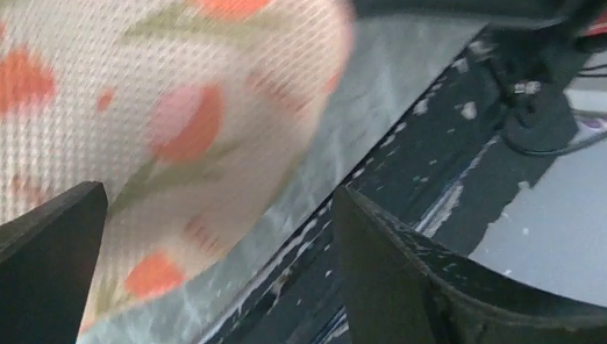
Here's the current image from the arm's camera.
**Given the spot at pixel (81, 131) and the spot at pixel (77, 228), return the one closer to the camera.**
the spot at pixel (77, 228)

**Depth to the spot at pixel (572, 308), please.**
69 millimeters

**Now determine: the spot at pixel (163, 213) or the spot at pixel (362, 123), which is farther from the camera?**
the spot at pixel (362, 123)

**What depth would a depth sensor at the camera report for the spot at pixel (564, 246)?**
422 millimeters

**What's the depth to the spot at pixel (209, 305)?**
272 millimeters

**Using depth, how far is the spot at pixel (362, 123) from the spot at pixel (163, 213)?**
168 millimeters

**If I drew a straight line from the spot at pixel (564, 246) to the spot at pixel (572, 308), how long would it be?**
393 millimeters

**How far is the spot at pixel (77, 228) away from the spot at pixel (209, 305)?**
163 millimeters

